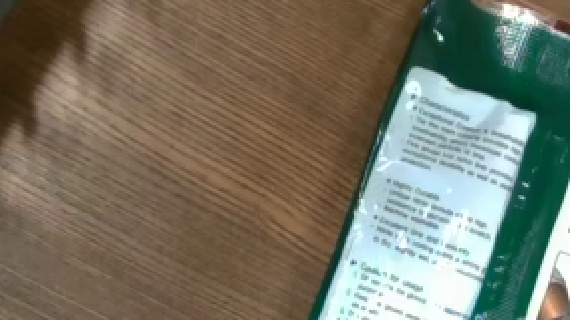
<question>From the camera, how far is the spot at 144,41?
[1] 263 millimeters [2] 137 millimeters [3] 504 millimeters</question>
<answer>1</answer>
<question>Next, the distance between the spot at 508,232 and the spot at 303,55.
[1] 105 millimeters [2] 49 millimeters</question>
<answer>1</answer>
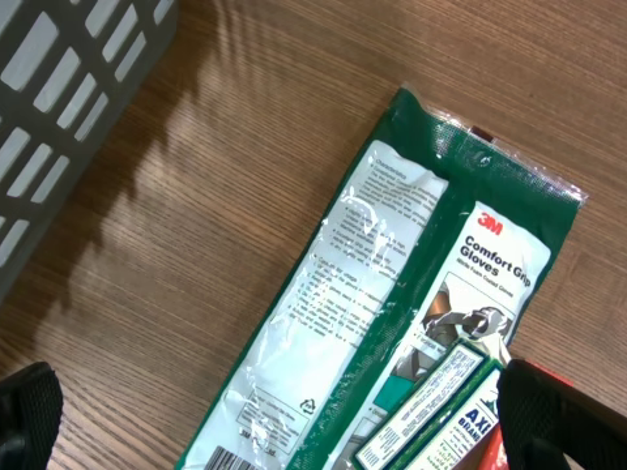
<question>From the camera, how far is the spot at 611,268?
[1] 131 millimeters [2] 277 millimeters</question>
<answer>2</answer>
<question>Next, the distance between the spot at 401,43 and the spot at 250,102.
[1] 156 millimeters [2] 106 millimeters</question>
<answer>2</answer>
